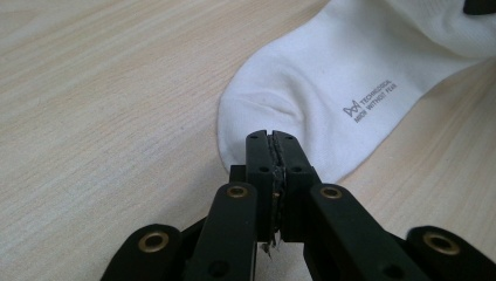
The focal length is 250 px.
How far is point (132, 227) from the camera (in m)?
0.10
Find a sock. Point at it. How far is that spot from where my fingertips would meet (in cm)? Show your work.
Where the fingertips would meet: at (269, 157), depth ≈ 11.4 cm
Sock: at (328, 87), depth ≈ 12.8 cm
Forward = object depth - fingertip depth = 12.8 - 11.4 = 1.4 cm
Right of the fingertips ≈ 3.1 cm
Down from the fingertips ≈ -3.4 cm
Total distance = √(forward² + right² + down²) = √(1.4² + 3.1² + (-3.4)²) = 4.8 cm
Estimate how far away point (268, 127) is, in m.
0.11
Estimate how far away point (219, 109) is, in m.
0.12
